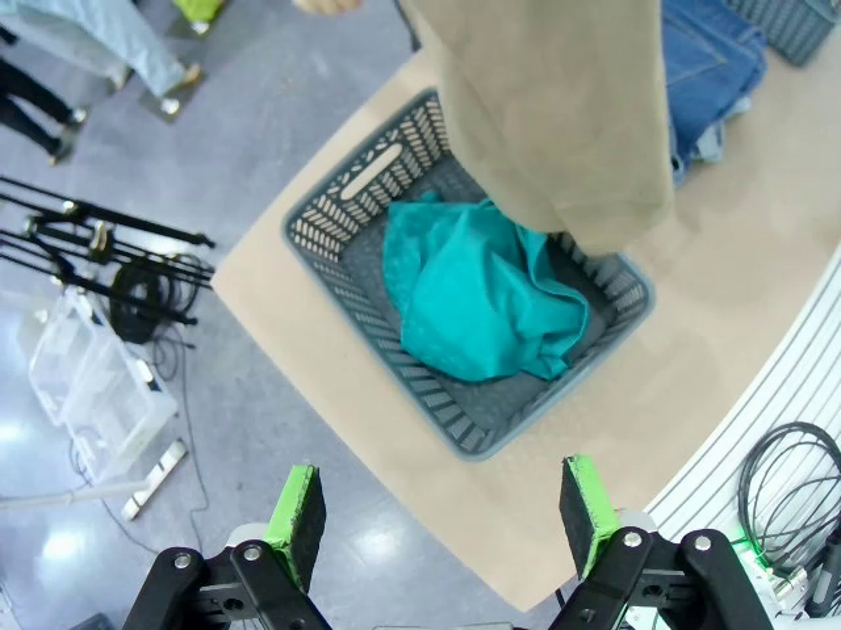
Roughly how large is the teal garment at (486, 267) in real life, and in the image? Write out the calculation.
Physical size ≈ 17.5 cm
Endpoints: (486, 201), (486, 378)
Size in pixels = 378 − 201 = 177 px
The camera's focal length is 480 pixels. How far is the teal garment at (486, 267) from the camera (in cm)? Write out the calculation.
Depth = focal length × physical size ÷ size in pixels = 480 × 17.5 ÷ 177 = 47.5 cm
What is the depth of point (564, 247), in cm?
50.3
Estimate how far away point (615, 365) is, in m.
0.490
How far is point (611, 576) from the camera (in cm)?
8.0
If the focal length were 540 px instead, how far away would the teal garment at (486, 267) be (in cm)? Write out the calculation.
Depth = focal length × physical size ÷ size in pixels = 540 × 17.5 ÷ 177 = 53.4 cm
